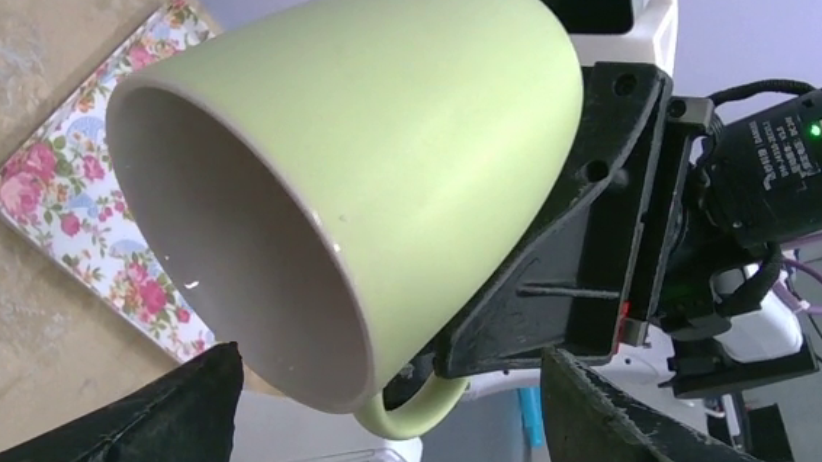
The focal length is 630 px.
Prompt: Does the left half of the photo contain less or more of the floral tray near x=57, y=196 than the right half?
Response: more

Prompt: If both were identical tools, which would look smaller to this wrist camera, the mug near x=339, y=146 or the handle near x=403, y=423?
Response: the handle

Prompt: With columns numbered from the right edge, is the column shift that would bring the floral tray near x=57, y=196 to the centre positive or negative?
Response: negative

